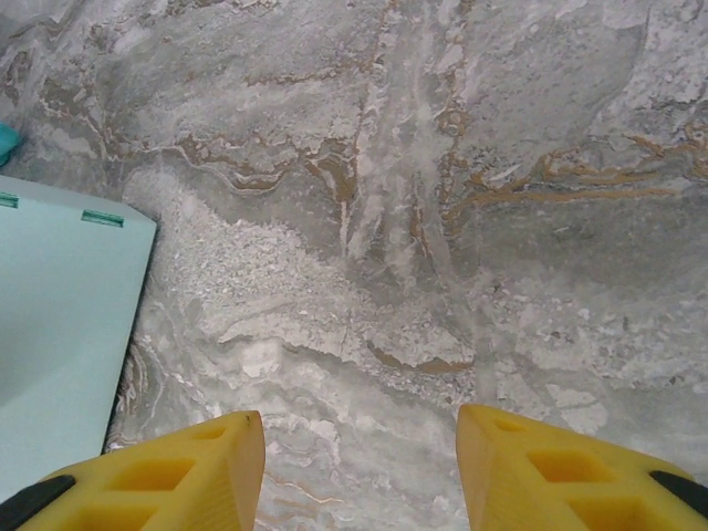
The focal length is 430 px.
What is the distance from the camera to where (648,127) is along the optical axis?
4.83 inches

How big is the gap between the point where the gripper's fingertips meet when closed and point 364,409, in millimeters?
70

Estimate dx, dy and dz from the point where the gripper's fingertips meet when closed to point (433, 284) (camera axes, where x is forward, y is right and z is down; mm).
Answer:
(59, 26, -29)

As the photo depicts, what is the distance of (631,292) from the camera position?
121 millimetres

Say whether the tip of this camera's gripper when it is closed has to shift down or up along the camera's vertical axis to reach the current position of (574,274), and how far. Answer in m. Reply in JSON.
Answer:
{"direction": "up", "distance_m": 0.033}

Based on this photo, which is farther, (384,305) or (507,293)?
(384,305)

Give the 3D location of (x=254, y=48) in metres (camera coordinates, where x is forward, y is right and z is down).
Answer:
(0.213, -0.050, -0.108)

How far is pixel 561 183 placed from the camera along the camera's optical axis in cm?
13.3

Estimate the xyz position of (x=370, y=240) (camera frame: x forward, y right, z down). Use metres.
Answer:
(0.167, 0.006, -0.010)

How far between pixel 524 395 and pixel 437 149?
88 mm

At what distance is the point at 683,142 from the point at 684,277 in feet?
0.123

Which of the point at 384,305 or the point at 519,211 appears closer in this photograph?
the point at 519,211

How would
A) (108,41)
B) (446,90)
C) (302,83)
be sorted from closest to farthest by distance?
(446,90) → (302,83) → (108,41)

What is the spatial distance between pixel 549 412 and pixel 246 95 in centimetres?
19.0

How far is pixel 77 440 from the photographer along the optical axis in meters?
0.226

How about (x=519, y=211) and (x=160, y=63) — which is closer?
(x=519, y=211)

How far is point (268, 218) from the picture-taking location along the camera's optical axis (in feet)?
0.643

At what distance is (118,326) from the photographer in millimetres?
228

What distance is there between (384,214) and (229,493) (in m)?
0.114

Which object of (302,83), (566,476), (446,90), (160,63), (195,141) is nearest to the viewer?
(566,476)

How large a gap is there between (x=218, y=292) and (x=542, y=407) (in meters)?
0.148

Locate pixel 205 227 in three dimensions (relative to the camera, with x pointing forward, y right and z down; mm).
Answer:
(218, -76, -20)

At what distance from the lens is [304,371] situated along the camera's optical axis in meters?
0.177

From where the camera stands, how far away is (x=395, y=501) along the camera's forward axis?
15.0 cm

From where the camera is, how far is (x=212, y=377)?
0.669 feet

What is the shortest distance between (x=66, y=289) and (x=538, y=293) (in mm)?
204

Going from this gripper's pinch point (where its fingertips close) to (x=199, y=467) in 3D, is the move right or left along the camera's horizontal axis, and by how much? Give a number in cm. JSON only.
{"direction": "left", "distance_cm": 2.5}
